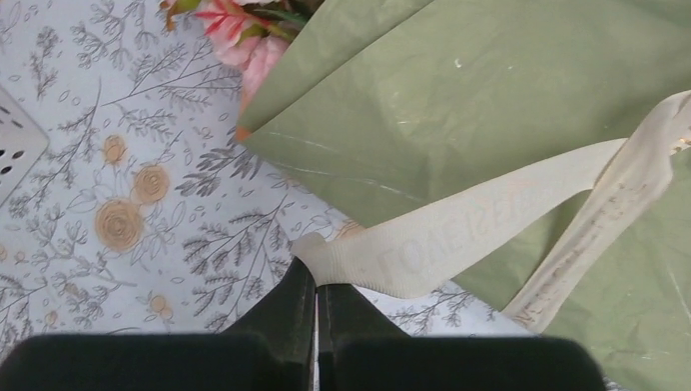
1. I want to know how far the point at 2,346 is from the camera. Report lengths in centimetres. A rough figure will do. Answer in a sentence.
From the lens, the point at 2,346 is about 32 cm away.
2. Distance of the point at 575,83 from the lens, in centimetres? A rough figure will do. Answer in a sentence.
The point at 575,83 lies at roughly 22 cm from the camera.
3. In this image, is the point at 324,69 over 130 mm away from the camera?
yes
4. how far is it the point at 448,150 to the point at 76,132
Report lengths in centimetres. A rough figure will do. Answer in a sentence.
The actual distance between the point at 448,150 and the point at 76,132 is close to 27 cm.
